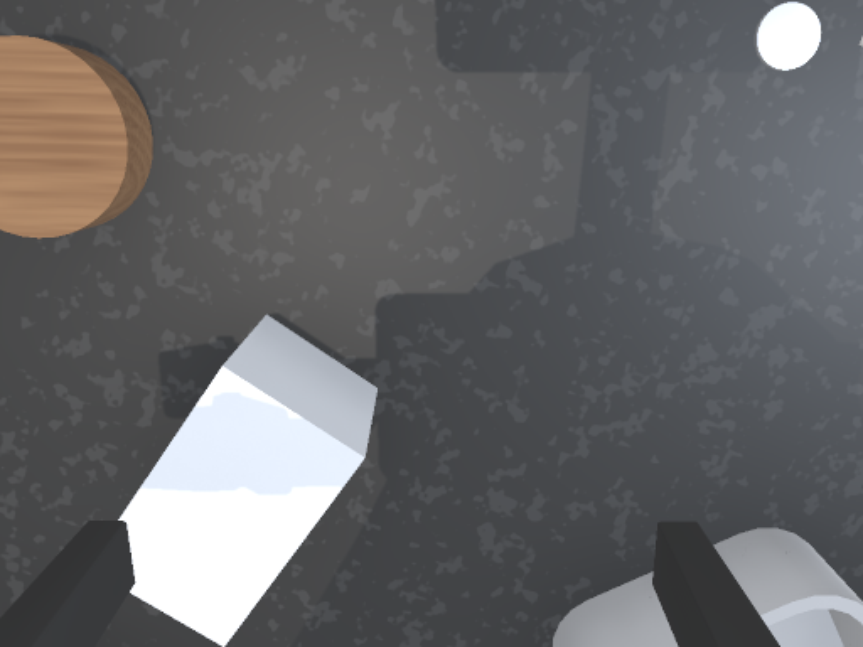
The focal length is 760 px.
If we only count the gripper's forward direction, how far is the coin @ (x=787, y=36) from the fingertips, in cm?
13.0
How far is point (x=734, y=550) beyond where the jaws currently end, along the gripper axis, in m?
0.116
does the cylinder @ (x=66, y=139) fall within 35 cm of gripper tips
Yes.
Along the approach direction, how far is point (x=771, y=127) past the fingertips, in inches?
5.1
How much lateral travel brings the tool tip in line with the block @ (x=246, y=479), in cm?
4.4 left
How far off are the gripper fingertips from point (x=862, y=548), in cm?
21.8
